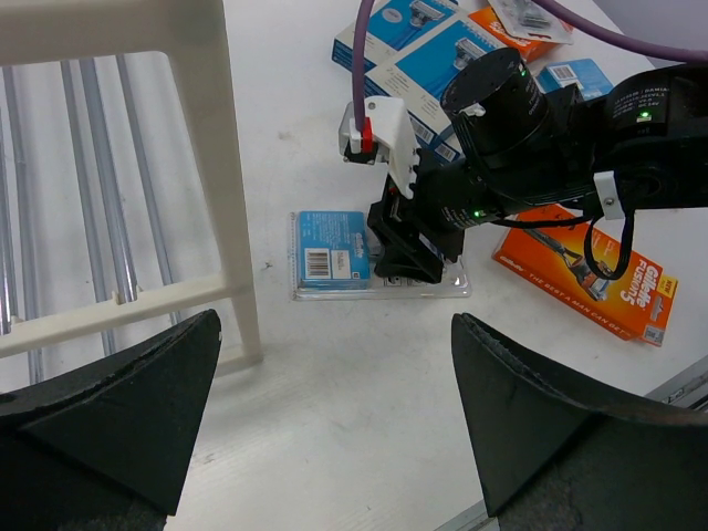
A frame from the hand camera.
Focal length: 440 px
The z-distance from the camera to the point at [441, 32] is 54.0 centimeters.
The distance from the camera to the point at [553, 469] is 7.5 centimeters.
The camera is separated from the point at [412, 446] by 40.0 centimeters.
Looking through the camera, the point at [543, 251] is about 48.3 centimeters away.
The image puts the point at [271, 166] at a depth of 50.2 centimeters.
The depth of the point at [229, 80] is 11.4 centimeters.
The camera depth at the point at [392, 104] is 32.6 centimeters.
